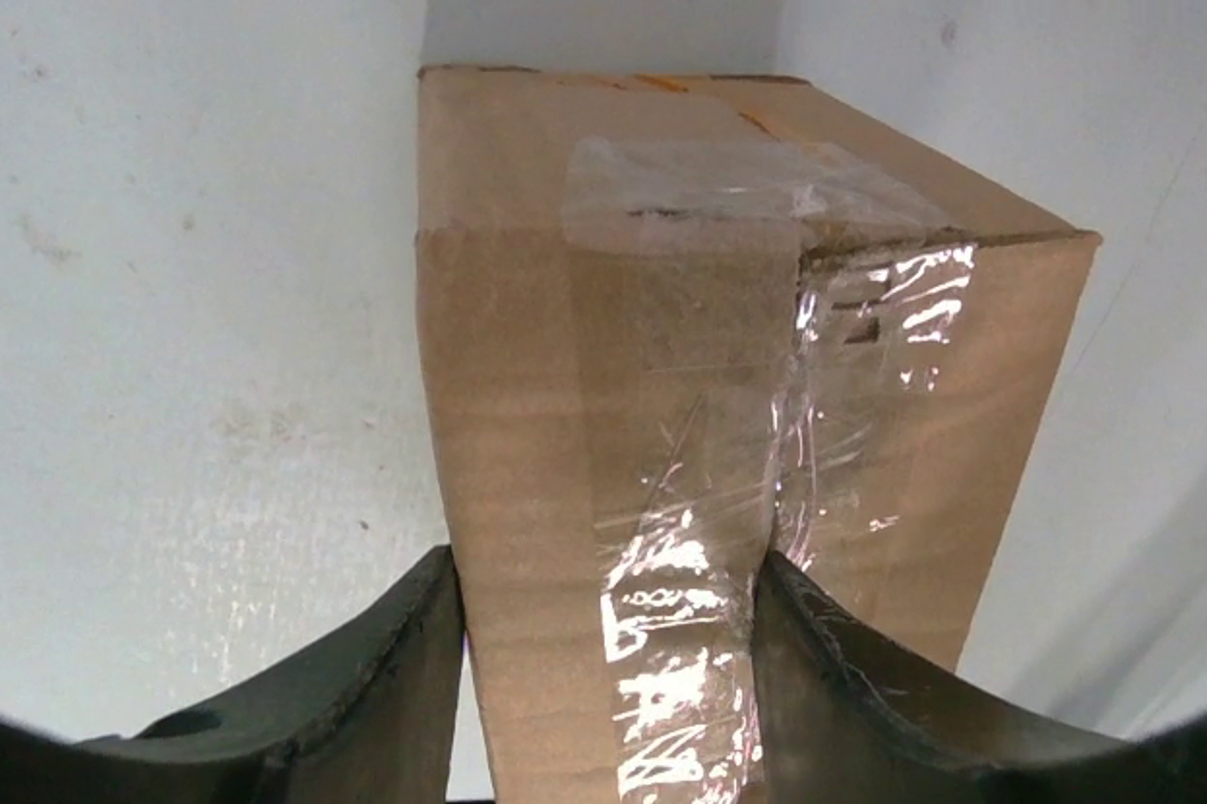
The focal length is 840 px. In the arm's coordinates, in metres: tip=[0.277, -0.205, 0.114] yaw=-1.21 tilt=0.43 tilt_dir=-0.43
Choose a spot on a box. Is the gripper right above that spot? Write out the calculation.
Box: at (748, 305)
Spot straight below the gripper: (612, 566)
Error right in the image ≈ 0.014 m
Error up in the image ≈ 0.055 m
Image right, in the arm's axes = (cos(yaw), sin(yaw)) = (cos(-1.21), sin(-1.21)) = (0.353, -0.936)
Image up, in the arm's axes = (-sin(yaw), cos(yaw)) = (0.936, 0.353)
Move = error right * image right + error up * image up = 0.014 * (0.353, -0.936) + 0.055 * (0.936, 0.353) = (0.056, 0.006) m
Goal = tip + move = (0.277, -0.205) + (0.056, 0.006) = (0.333, -0.199) m
Distance to move = sqrt(0.056^2 + 0.006^2) = 0.056 m
Lined up (within 0.02 m)? 0.056 >= 0.02, so no
